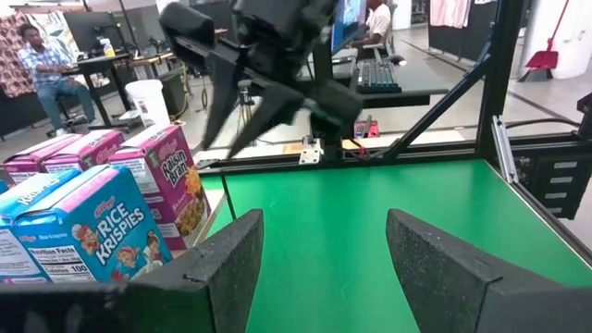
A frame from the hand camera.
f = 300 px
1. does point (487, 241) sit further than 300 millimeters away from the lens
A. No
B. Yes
B
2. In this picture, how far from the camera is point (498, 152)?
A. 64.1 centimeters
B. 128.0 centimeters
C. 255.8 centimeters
A
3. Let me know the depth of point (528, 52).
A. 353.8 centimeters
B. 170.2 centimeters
A
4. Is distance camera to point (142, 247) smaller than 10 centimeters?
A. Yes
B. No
B
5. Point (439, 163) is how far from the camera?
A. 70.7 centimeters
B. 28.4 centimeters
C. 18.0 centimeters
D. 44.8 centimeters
A
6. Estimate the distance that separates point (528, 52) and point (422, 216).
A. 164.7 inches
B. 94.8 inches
A
